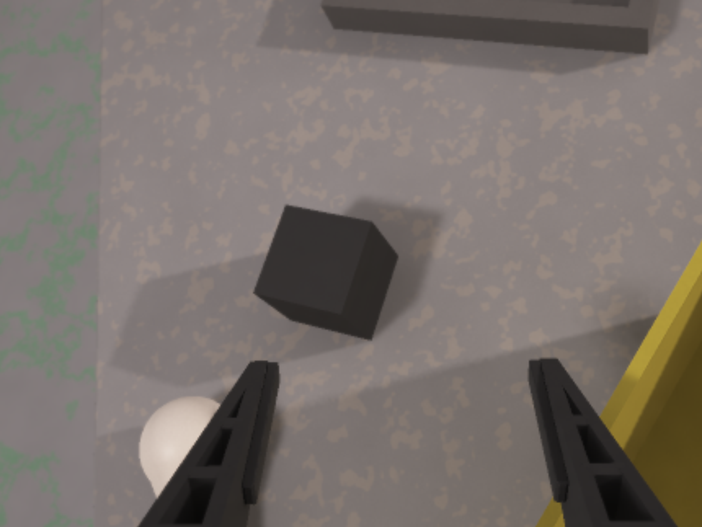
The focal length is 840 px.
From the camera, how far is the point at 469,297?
0.859ft

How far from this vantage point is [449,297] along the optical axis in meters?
0.264

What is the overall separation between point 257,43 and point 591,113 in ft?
0.434

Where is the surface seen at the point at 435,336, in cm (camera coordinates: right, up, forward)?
(2.6, -2.3, 26.1)

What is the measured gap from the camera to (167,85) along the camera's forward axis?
332 mm

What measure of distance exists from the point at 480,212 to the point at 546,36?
6.5 cm

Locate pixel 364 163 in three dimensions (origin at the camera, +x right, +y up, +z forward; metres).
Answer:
(0.005, 0.035, 0.291)

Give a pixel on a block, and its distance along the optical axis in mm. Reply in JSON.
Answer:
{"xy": [327, 271], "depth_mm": 248}

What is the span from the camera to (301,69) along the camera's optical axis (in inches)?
12.37

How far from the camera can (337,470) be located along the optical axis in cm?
25.7

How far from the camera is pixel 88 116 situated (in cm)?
126.8

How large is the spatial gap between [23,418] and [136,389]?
36.06 inches

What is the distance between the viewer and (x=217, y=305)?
29.0 centimetres

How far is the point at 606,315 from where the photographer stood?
24.6 cm
